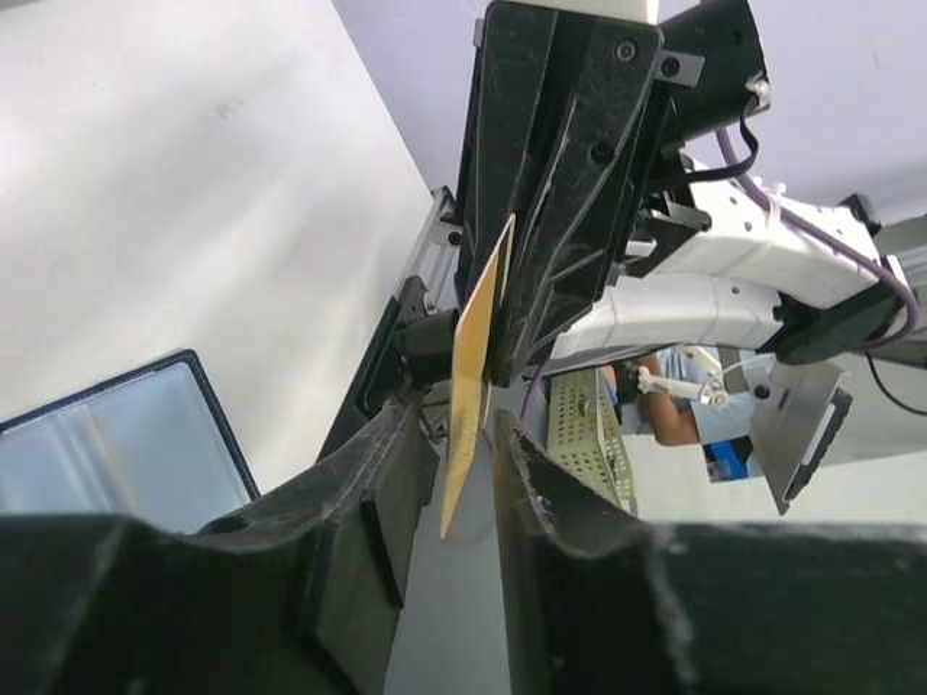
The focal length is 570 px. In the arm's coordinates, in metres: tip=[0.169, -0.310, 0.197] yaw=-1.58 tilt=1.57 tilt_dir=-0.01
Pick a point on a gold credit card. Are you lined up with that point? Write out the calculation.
Gold credit card: pixel (471, 391)
Spot straight below the gripper: (23, 519)
Error right in the picture ≈ 0.006 m
Error up in the picture ≈ 0.008 m
Picture right, in the arm's axes = (cos(yaw), sin(yaw)) = (cos(-1.58), sin(-1.58)) = (-0.009, -1.000)
Picture up, in the arm's axes = (-sin(yaw), cos(yaw)) = (1.000, -0.009)
Move = error right · picture right + error up · picture up = 0.006 · (-0.009, -1.000) + 0.008 · (1.000, -0.009) = (0.008, -0.006) m
New position = tip + move = (0.169, -0.310) + (0.008, -0.006) = (0.177, -0.316) m
Length of the move = √(0.008² + (-0.006)²) = 0.010 m
Lined up (within 0.02 m)? 0.010 < 0.02, so yes
